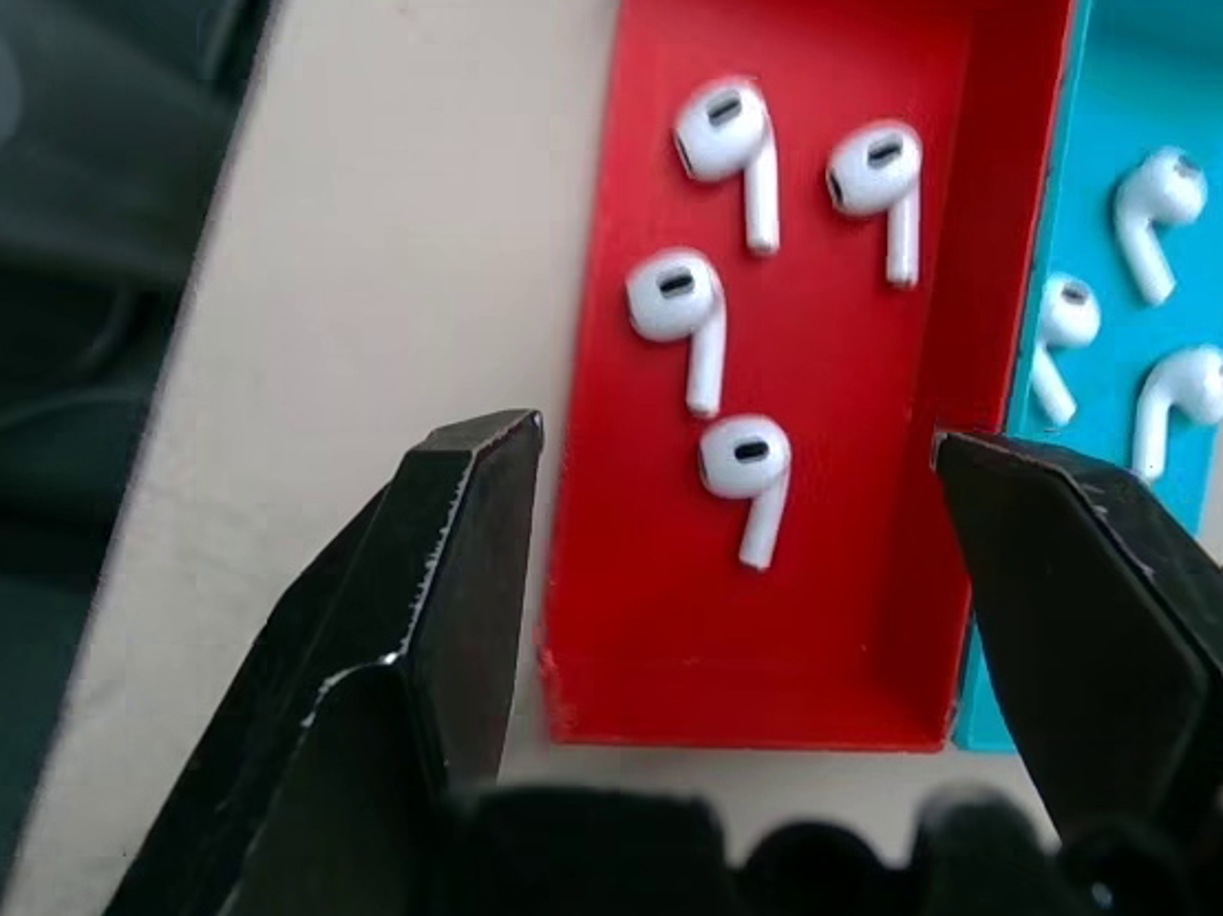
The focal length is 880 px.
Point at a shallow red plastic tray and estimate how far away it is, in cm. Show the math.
Pixel: (870, 1)
Opposite edges: (586, 292), (1013, 345)
Span in the image = √((1013 - 586)² + (345 - 292)²) = 430 px
Physical span ≈ 7.9 cm
Distance = focal length × physical span / span in the image = 880 × 7.9 / 430 = 16.2 cm
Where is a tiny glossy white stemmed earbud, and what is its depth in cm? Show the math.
Pixel: (722, 126)
Opposite edges: (693, 177), (775, 160)
Span in the image = √((775 - 693)² + (177 - 160)²) = 84 px
Physical span ≈ 1.6 cm
Distance = focal length × physical span / span in the image = 880 × 1.6 / 84 = 16.8 cm
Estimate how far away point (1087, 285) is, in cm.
18.6
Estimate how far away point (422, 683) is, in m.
0.062
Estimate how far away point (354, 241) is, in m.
0.159
